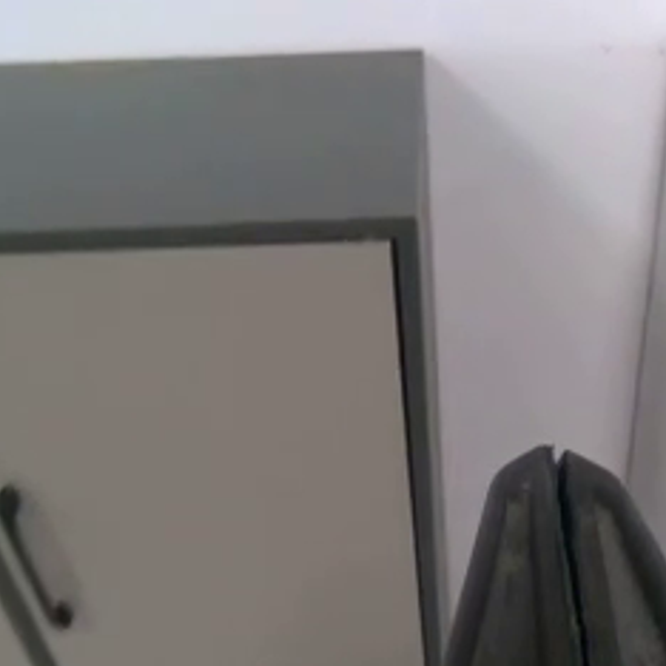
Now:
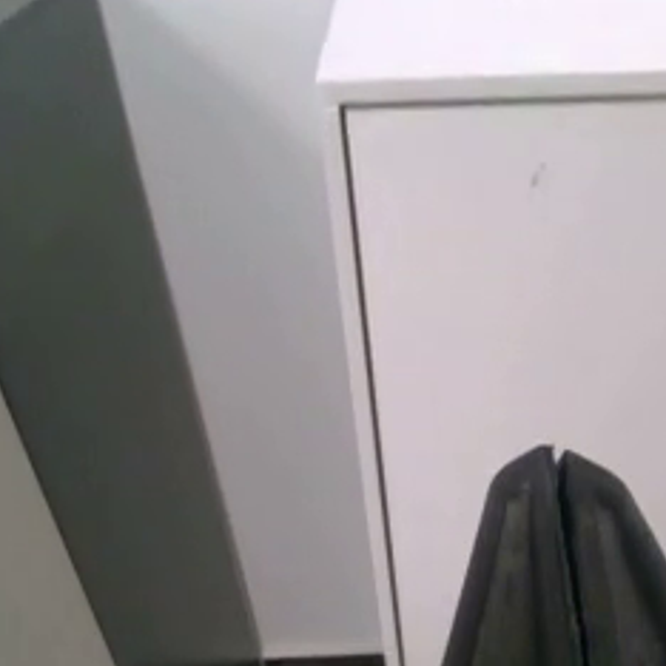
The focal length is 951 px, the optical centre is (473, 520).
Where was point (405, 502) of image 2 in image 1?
out of view
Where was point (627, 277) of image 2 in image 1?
out of view
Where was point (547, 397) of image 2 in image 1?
out of view
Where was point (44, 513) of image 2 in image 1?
[416, 595]
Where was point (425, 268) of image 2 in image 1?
out of view
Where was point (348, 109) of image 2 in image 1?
out of view
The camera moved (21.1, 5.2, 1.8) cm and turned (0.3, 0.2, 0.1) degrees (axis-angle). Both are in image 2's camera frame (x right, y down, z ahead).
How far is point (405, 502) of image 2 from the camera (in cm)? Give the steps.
In image 1: out of view, so can't triangulate
Depth ≈ 55.7 cm
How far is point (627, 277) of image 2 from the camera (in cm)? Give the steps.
In image 1: out of view, so can't triangulate
Depth ≈ 46.4 cm
